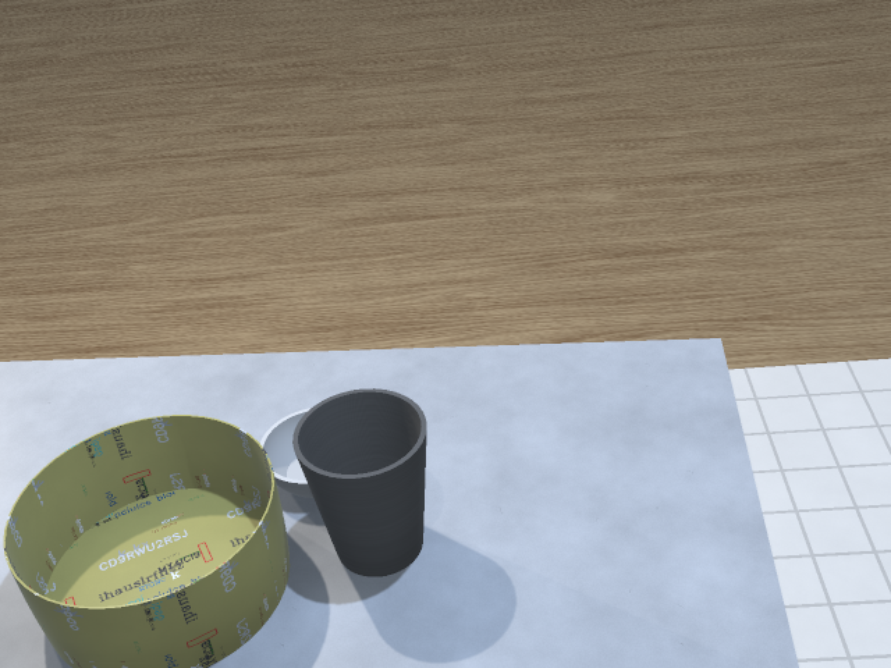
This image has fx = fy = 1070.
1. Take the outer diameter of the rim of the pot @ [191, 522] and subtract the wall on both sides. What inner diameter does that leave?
14.6 cm
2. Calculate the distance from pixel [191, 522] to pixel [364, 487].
15.4 cm
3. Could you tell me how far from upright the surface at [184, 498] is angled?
90°
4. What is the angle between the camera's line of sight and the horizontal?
36°
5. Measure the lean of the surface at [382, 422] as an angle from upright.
7°
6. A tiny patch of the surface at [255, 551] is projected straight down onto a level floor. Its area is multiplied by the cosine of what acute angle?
90°
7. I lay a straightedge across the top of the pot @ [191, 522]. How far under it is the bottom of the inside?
5.9 cm
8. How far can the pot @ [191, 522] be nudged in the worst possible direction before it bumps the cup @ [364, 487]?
1.8 cm
